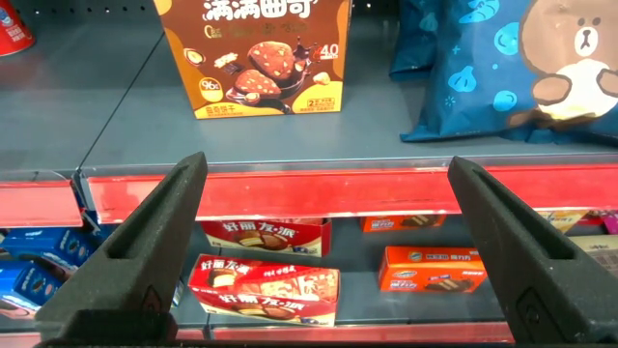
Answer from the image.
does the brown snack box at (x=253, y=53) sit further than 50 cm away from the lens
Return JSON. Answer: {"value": false}
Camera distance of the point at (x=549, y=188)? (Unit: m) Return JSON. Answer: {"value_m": 0.254}
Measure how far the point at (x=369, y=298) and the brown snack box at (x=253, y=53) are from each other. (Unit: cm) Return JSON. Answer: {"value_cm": 48.3}
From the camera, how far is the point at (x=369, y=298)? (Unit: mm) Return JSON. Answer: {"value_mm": 574}
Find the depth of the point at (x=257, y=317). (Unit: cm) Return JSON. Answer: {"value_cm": 54.1}
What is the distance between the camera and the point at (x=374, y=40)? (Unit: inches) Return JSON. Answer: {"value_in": 15.2}
